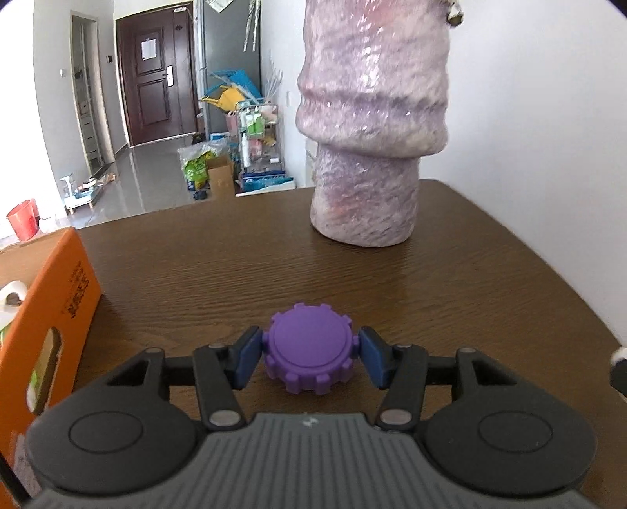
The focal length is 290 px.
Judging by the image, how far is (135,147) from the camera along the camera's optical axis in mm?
3692

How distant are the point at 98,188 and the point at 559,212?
3.174m

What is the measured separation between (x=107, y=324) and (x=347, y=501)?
0.232 meters

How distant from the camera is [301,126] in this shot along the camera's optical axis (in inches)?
9.31

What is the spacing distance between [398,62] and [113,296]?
0.973 feet

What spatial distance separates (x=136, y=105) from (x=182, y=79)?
802 millimetres

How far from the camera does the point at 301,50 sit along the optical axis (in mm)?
1069

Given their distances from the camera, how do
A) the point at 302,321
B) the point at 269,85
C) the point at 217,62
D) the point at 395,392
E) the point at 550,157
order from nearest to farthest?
the point at 395,392, the point at 302,321, the point at 550,157, the point at 269,85, the point at 217,62

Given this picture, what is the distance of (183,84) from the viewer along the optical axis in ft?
11.212

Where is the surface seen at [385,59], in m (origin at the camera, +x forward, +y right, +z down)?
(0.164, 0.051, -0.139)

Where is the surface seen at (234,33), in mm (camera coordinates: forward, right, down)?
(1959, -686, -2021)

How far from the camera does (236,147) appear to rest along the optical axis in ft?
6.857

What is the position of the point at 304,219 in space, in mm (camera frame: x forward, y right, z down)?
(318, -8, -45)

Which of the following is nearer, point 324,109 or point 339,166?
point 324,109

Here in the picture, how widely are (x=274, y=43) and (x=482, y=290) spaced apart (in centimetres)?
201.7

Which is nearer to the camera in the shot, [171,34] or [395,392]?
[395,392]

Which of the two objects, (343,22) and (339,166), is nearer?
(343,22)

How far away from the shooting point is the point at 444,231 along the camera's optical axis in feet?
0.996

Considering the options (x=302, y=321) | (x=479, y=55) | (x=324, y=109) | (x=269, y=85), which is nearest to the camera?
(x=302, y=321)

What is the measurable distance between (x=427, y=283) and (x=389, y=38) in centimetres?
19.6

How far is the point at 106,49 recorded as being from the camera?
241.8 centimetres

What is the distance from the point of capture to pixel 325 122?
0.681 ft

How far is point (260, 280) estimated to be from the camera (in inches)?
9.43
